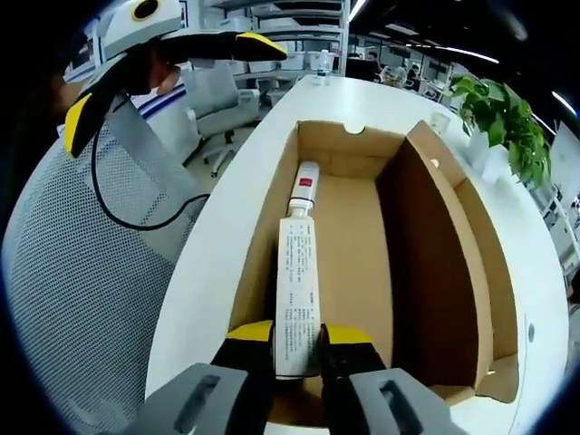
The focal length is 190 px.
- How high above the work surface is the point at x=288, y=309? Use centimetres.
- 6.3 centimeters
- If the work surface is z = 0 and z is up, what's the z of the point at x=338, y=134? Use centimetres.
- 7.4 centimeters
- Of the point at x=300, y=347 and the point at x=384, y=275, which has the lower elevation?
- the point at x=384, y=275
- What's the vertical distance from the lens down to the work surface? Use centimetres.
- 18.4 centimeters
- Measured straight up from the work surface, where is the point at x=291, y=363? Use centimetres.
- 6.8 centimeters
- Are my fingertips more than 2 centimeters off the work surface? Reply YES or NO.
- YES
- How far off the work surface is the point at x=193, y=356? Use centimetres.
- 0.0 centimeters
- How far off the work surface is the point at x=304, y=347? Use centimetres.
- 6.6 centimeters
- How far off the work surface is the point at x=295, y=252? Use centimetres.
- 6.3 centimeters
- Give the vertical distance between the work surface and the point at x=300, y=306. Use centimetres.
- 6.2 centimeters
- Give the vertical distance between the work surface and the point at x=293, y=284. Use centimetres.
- 6.2 centimeters
